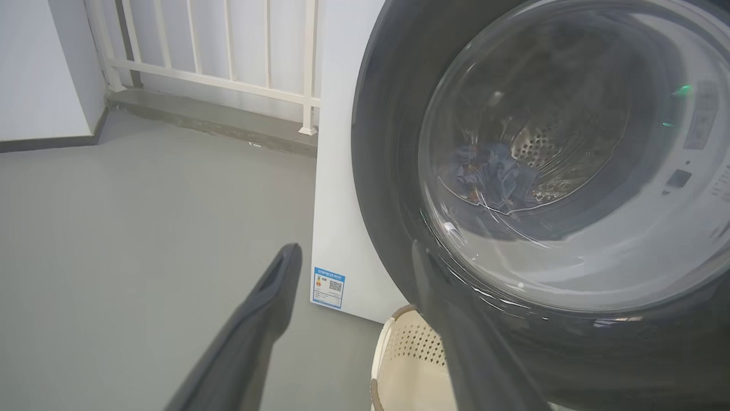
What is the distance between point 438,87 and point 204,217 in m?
0.75

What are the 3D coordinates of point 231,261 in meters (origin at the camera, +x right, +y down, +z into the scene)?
(-0.327, 0.157, 0.689)

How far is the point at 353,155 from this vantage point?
38.0cm

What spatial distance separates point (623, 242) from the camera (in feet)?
1.27

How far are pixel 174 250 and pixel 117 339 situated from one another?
23.6cm

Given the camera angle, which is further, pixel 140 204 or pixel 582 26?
pixel 140 204

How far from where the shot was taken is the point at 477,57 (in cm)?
32.6

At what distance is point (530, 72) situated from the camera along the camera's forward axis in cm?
34.7

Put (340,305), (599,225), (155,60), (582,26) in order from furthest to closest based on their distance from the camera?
(155,60), (340,305), (599,225), (582,26)

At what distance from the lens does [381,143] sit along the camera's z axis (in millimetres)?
359

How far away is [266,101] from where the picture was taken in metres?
1.17

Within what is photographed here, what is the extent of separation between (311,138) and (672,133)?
3.389 ft

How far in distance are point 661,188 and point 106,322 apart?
0.94 metres

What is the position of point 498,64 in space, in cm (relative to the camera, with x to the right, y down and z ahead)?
(16.7, -16.7, 34.1)

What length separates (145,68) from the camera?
3.721 feet

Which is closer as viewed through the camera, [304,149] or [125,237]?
[125,237]

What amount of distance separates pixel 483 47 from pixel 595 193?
261 millimetres

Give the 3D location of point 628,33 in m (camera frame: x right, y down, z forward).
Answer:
(0.278, -0.174, 0.274)

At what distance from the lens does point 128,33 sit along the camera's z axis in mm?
1057

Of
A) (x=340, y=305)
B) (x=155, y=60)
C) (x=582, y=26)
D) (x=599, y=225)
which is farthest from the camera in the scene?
(x=155, y=60)

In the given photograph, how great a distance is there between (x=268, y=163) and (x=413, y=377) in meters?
0.89

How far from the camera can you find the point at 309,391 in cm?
47.1

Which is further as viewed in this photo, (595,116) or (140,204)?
(140,204)
